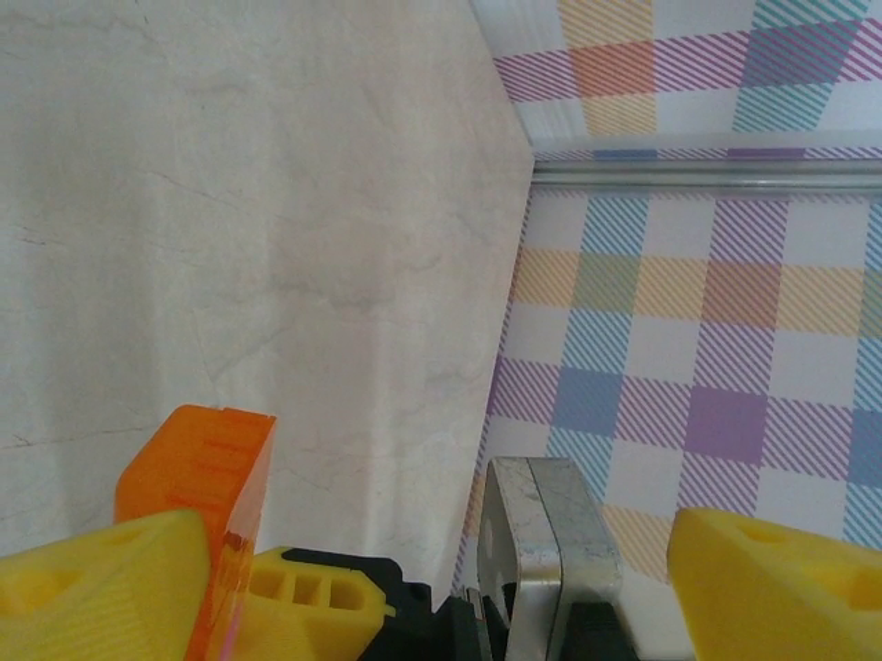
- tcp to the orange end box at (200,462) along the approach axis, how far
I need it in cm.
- 1.7 centimetres
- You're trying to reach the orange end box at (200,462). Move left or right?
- left
